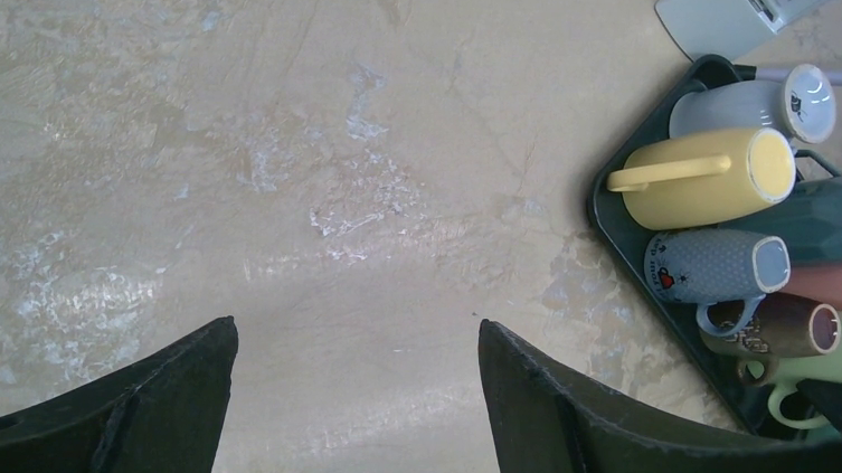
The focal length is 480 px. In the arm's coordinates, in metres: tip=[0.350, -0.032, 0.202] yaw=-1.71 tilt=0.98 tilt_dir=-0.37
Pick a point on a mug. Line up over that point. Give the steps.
Mug: pixel (697, 180)
Spot straight below the gripper: (277, 310)
Gap right in the image ~ 0.310 m
Gap up in the image ~ 0.100 m
Image right, in the arm's axes = (cos(yaw), sin(yaw)) = (cos(-1.71), sin(-1.71)) = (-0.139, -0.990)
Image up, in the arm's axes = (-sin(yaw), cos(yaw)) = (0.990, -0.139)
Move = gap right * image right + gap up * image up = 0.310 * (-0.139, -0.990) + 0.100 * (0.990, -0.139) = (0.056, -0.321) m
Goal = tip + move = (0.350, -0.032) + (0.056, -0.321) = (0.406, -0.353) m
Length of the move = sqrt(0.056**2 + (-0.321)**2) = 0.326 m
Lined up to begin with (within 0.02 m)? 0.326 >= 0.02, so no
